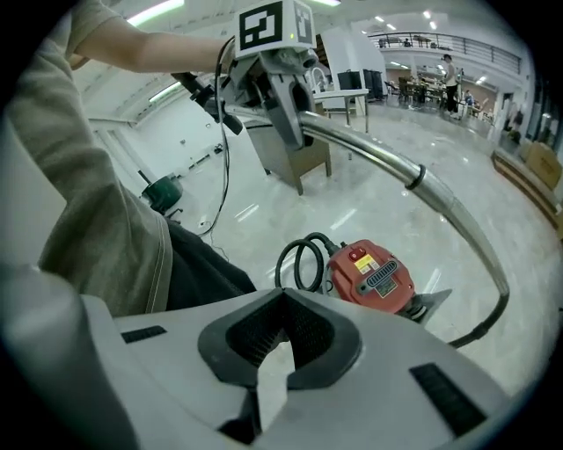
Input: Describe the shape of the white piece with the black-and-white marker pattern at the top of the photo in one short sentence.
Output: It is shaped like a cube.
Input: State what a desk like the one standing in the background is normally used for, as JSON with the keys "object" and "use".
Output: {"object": "desk", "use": "working or writing at and putting things on"}
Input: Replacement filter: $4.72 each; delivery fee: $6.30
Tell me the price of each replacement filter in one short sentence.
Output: Each replacement filter costs $4.72.
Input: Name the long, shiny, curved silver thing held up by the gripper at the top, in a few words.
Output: A curved metal tube
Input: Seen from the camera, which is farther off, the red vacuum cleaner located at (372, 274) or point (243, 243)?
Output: Point (243, 243).
